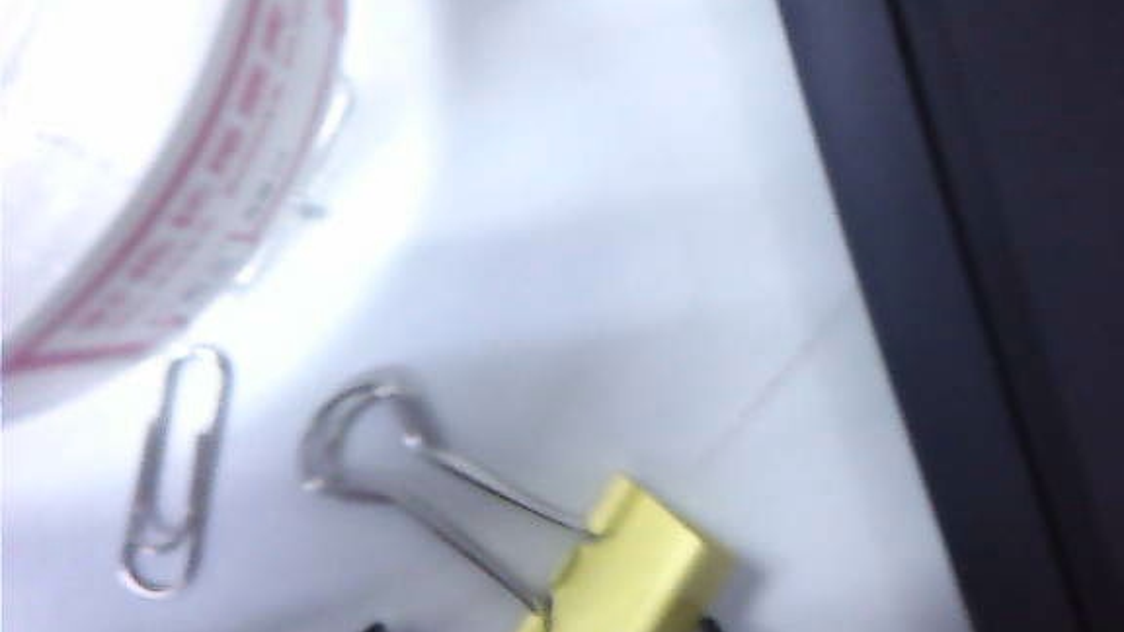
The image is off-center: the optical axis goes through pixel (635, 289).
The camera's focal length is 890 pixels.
**Locate the paperclip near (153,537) in 3D relative to the camera. Output x, y, z in mm, where the axes are x forward, y right, z up.**
(100, -54, -28)

